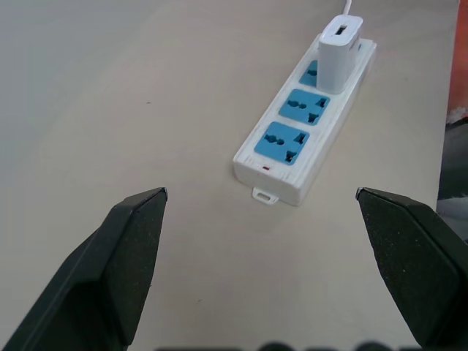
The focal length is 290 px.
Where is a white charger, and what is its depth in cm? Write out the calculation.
Location: (338, 51)
Endpoints: (332, 92), (343, 14)
Span in pixels = √((343 − 332)² + (92 − 14)²) = 79 px
Physical span ≈ 6.0 cm
Distance = focal length × physical span ÷ span in pixels = 290 × 6.0 ÷ 79 = 22.0 cm
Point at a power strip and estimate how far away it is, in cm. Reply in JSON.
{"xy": [307, 128], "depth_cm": 23.4}
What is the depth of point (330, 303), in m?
0.190
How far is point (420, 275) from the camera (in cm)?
6.9
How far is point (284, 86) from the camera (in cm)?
26.2
